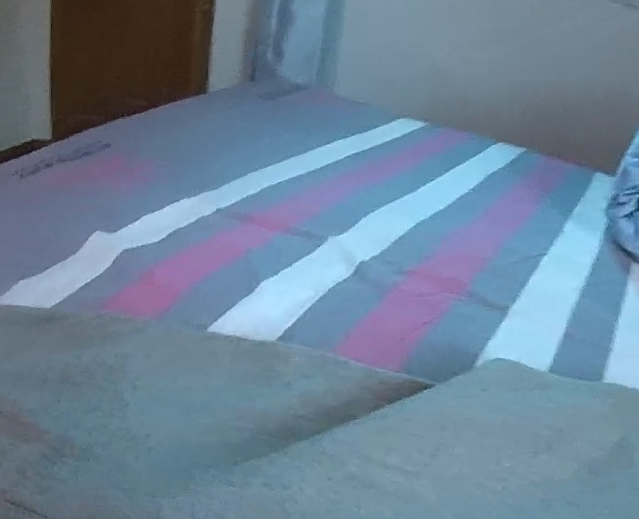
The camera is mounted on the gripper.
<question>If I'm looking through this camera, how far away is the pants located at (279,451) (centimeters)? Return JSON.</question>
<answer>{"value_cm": 33.4}</answer>
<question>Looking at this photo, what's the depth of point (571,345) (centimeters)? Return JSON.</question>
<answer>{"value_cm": 52.4}</answer>
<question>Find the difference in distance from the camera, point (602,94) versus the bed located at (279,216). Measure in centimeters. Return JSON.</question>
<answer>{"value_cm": 71.4}</answer>
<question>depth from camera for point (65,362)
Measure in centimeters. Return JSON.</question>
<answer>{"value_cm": 42.5}</answer>
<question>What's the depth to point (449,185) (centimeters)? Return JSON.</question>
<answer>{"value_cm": 90.0}</answer>
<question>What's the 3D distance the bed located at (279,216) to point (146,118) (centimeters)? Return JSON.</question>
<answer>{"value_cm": 48.9}</answer>
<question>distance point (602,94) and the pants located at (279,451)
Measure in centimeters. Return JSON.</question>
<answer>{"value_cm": 145.1}</answer>
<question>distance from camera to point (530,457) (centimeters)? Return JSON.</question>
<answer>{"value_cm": 38.1}</answer>
